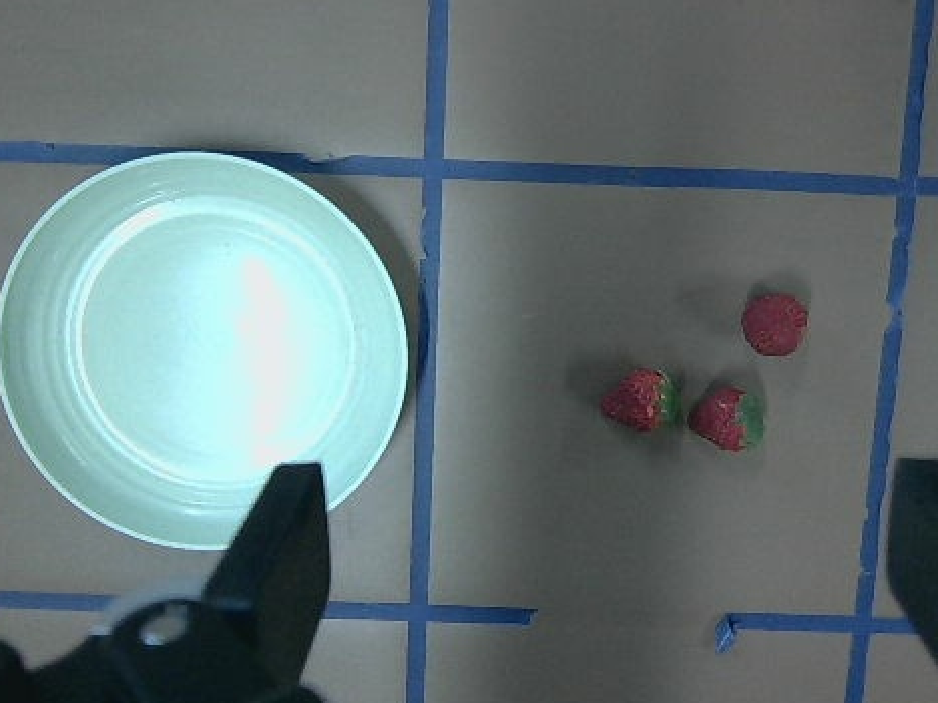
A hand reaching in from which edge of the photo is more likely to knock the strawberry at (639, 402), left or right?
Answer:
right
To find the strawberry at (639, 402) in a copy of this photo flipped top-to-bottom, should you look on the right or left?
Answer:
right
